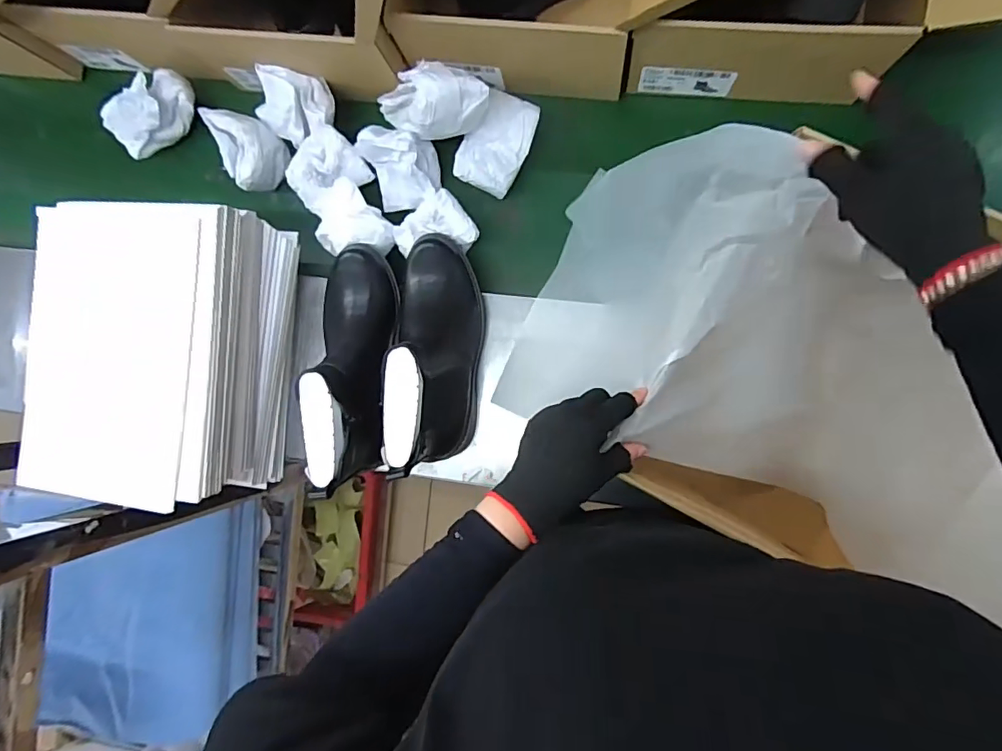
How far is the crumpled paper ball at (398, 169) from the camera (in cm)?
61.1
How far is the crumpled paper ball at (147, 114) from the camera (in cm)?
68.2
